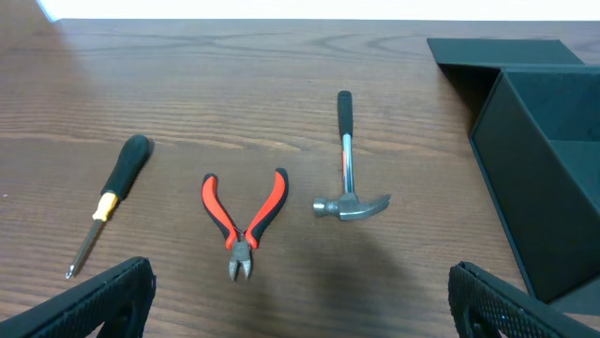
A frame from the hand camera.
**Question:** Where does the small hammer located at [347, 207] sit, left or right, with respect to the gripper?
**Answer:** right

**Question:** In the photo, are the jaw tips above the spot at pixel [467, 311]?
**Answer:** Yes.

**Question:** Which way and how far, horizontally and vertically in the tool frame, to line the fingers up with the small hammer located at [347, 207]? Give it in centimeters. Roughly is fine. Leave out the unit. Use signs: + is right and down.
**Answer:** (4, 7)

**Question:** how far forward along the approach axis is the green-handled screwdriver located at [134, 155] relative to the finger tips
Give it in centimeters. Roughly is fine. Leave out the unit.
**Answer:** 20

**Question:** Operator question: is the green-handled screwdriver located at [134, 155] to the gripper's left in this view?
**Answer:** Yes.

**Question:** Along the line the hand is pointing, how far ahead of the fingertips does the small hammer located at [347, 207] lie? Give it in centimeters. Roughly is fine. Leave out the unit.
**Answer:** 15

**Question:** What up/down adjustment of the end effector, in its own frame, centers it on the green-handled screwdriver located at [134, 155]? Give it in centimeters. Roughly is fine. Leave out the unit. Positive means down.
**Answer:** 5

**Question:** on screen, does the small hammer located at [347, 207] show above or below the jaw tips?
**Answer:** Above.

